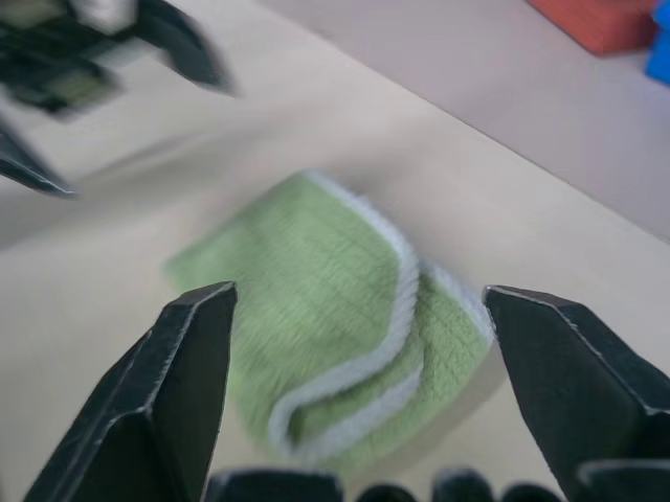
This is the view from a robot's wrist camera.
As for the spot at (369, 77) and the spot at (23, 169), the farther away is the spot at (369, 77).
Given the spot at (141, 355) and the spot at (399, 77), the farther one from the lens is the spot at (399, 77).
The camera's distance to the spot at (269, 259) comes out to 23 cm.
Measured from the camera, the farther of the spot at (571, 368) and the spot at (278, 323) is the spot at (278, 323).
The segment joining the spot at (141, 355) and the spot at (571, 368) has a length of 7 cm.
